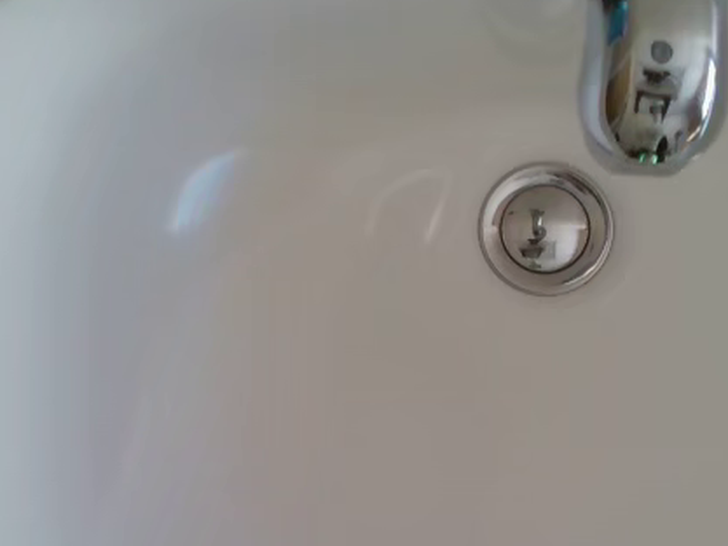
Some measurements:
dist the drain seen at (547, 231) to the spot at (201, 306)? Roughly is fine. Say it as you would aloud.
fifteen centimetres

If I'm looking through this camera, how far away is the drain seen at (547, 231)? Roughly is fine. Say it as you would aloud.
forty-four centimetres

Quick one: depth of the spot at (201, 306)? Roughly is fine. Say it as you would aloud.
forty-four centimetres

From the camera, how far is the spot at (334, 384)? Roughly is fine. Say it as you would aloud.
forty-four centimetres

